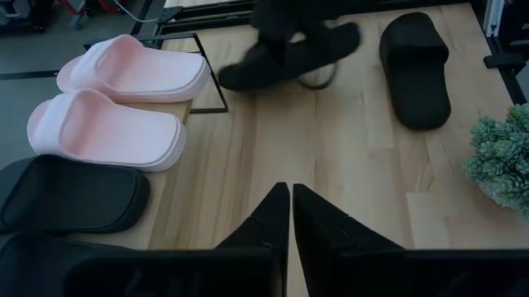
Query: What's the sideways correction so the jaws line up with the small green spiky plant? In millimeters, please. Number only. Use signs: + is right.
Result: +267
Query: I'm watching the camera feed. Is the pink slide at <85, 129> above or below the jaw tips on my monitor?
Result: above
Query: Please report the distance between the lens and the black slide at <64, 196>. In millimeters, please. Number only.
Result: 304
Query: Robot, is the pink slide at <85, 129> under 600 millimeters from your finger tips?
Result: yes
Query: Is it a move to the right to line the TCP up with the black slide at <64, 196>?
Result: no
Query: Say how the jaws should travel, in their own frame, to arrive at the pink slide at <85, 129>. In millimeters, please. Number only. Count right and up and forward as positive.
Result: (-244, -35, +233)
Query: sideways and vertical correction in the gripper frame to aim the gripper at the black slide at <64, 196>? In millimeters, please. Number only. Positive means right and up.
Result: (-242, -98)
